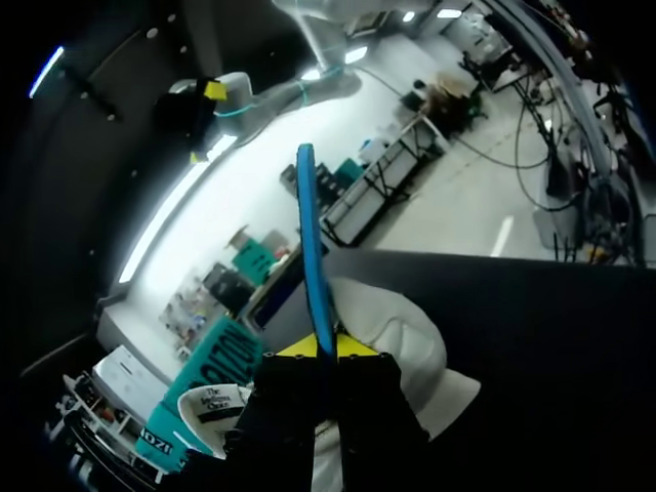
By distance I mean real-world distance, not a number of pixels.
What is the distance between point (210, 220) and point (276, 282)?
1.36 meters

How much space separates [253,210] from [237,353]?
8.957 ft

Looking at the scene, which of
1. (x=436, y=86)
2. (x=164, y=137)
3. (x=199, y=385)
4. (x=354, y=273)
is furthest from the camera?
(x=436, y=86)

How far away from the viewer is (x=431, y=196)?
2.35m

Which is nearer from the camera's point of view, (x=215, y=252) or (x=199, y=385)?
(x=199, y=385)

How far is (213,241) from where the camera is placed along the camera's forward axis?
2.81 meters

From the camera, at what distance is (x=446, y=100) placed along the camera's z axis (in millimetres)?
2577

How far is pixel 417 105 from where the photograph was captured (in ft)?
10.38

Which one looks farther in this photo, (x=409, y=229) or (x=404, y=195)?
(x=404, y=195)

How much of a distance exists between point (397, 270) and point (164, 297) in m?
3.68

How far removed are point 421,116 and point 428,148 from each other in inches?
23.67

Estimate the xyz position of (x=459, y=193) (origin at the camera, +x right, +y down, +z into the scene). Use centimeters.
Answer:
(131.0, -58.7, 183.6)

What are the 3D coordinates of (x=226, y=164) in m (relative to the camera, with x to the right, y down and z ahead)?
(-1.551, -1.312, 2.810)

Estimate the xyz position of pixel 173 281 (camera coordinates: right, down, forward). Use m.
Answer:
(-2.407, 0.460, 2.710)

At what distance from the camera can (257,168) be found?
288.4cm

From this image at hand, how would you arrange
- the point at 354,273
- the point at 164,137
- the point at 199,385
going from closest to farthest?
1. the point at 199,385
2. the point at 354,273
3. the point at 164,137

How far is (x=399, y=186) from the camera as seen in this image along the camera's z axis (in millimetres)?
3346

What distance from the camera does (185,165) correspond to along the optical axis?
2.39m

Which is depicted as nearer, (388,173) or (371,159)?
(371,159)

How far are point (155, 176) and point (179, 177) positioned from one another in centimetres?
56.6

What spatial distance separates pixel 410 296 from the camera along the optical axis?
24.7cm

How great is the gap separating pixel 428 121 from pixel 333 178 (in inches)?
81.14

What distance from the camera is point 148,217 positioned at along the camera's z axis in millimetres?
2249
